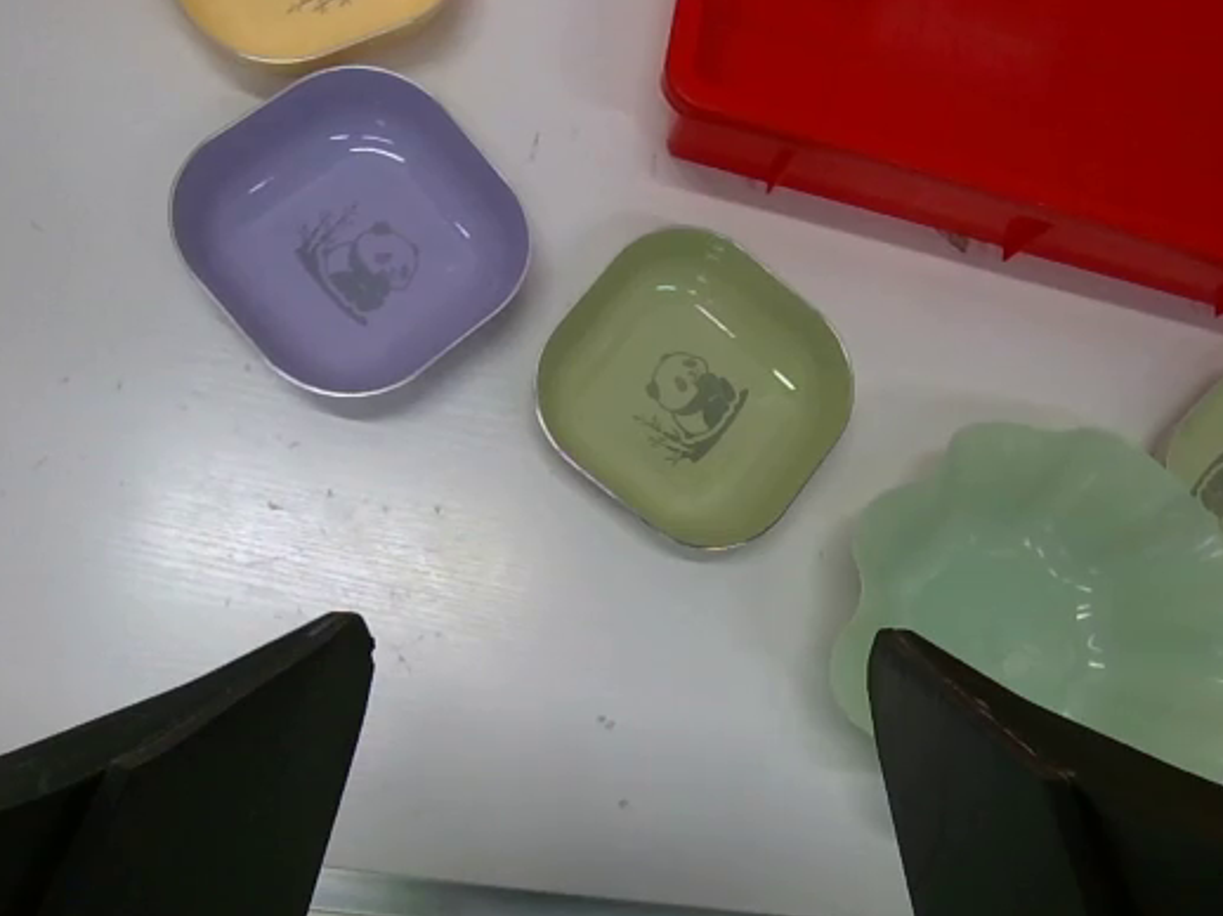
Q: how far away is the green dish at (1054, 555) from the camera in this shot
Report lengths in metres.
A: About 0.517 m from the camera.
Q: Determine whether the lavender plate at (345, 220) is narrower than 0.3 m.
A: yes
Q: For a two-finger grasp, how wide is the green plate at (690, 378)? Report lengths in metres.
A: It measures about 0.144 m.
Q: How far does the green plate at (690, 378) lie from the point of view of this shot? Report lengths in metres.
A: Somewhere near 0.485 m.
